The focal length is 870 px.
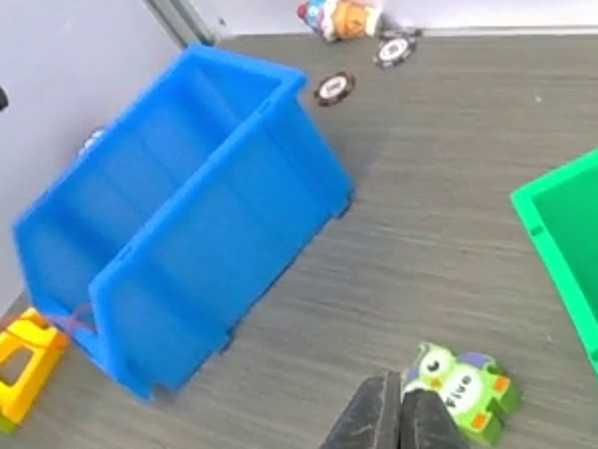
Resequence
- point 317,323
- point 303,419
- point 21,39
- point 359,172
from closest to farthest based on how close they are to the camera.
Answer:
1. point 303,419
2. point 317,323
3. point 359,172
4. point 21,39

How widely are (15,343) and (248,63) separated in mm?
321

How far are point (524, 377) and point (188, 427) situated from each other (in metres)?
0.244

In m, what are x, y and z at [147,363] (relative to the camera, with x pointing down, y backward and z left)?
(0.096, -0.612, 0.102)

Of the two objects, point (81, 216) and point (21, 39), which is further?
point (21, 39)

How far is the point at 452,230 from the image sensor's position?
1.967 ft

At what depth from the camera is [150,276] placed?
58.9 cm

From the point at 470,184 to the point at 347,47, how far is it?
25.9 cm

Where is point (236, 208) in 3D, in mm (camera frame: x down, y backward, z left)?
(-10, -619, 41)

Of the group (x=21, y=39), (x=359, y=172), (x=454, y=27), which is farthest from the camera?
(x=21, y=39)

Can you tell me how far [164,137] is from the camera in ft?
2.371

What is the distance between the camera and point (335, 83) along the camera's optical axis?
0.790 m

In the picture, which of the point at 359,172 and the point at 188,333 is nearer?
the point at 188,333

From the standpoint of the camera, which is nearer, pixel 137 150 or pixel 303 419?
pixel 303 419

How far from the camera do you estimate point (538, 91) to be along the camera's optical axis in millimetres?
649

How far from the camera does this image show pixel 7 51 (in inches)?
34.82

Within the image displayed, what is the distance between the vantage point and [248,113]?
0.710 meters

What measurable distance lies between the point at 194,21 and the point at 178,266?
1.541 feet

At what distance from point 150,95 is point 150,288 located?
0.183 metres

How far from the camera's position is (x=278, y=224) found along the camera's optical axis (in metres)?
0.645

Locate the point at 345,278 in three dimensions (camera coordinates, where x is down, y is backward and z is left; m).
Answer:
(0.039, -0.622, -0.034)

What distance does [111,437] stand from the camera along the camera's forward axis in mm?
643

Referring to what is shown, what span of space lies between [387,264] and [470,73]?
19.4cm
